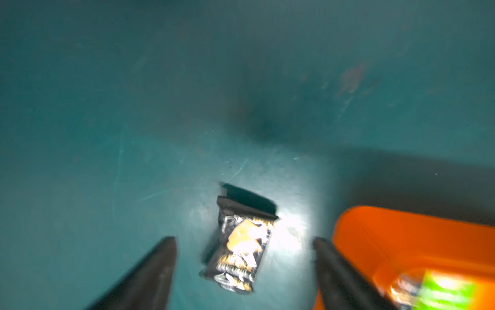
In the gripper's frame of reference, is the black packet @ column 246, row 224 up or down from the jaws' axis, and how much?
down by 0.8 inches
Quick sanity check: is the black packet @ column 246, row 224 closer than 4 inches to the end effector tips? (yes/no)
yes
